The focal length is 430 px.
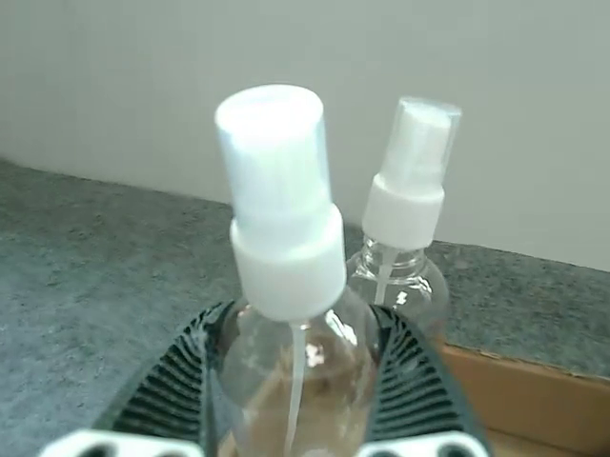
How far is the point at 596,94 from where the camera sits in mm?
257

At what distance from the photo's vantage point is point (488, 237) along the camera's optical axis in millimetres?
323

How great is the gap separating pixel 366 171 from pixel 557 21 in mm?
153

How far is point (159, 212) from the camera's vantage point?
0.393 meters

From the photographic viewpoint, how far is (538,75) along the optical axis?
26.4 cm

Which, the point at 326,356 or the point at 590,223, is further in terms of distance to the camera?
the point at 590,223

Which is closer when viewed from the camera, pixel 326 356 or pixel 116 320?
pixel 326 356

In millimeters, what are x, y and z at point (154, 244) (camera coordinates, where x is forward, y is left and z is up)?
(346, 129, -12)

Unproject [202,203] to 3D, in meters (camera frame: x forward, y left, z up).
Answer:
(0.408, 0.107, 0.025)

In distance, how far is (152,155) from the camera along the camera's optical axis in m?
0.418

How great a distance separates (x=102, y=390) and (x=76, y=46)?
1.055ft

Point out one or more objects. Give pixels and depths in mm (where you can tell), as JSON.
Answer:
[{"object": "pale wall", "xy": [144, 67], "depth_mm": 374}, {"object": "clear bottle", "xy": [291, 382]}]

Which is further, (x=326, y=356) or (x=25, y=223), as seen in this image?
(x=25, y=223)

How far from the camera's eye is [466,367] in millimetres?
184

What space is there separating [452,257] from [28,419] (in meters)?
0.271

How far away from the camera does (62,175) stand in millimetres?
477

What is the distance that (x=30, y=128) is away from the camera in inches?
18.46

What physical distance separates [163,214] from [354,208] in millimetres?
173
